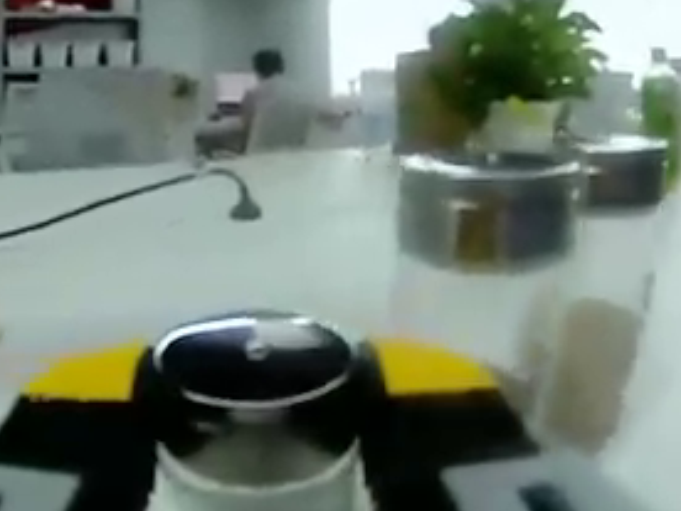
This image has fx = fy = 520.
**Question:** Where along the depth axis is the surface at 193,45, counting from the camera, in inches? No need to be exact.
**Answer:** 195

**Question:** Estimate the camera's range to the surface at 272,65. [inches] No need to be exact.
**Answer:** 116

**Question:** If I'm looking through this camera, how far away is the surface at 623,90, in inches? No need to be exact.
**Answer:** 51

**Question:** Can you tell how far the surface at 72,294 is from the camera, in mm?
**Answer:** 351

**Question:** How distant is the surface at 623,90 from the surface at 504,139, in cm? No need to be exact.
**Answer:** 65

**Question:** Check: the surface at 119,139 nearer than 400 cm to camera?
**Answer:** Yes.

